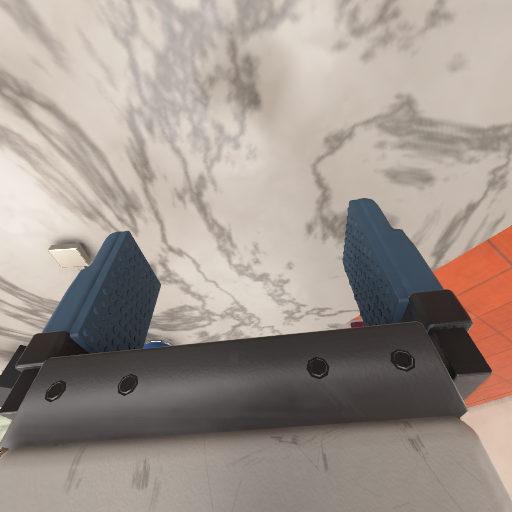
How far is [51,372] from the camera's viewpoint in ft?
0.225

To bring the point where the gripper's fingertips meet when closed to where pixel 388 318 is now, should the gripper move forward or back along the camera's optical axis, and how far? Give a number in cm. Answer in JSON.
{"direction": "back", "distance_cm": 4.5}

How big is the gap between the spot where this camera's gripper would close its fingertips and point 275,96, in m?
0.156

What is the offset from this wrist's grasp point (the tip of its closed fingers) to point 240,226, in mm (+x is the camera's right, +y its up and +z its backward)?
(-11, 29, -181)

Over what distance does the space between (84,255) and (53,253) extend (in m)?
0.031

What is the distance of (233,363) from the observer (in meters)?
0.063

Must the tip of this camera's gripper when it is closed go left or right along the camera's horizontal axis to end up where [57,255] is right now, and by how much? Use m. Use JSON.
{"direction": "left", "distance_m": 0.222}

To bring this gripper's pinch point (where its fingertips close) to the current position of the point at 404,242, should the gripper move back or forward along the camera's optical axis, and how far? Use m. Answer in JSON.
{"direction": "back", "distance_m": 0.040}

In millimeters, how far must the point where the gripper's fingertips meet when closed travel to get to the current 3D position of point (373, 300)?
61

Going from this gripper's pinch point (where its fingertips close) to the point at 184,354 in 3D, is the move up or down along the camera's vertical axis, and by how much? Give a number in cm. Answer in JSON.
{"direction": "down", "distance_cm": 2.8}

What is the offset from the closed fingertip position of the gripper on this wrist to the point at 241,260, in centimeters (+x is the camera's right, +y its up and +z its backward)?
(-1.2, -1.0, -21.9)

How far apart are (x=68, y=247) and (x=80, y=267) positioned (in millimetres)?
38

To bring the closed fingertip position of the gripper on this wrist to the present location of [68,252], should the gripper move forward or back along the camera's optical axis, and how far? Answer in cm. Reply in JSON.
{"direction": "forward", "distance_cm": 18.4}

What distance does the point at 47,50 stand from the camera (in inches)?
7.79

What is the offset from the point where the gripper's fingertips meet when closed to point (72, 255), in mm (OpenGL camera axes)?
(-205, -3, -187)

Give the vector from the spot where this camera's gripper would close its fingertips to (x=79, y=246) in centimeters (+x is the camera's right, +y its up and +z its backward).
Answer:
(-19.6, 0.7, -18.5)

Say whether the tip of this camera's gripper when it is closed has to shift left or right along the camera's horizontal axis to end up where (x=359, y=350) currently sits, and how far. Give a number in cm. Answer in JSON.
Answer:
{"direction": "right", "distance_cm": 2.9}

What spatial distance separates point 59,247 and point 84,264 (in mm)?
31

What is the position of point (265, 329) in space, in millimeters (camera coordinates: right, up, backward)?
(16, -123, -464)

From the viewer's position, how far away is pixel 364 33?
196mm
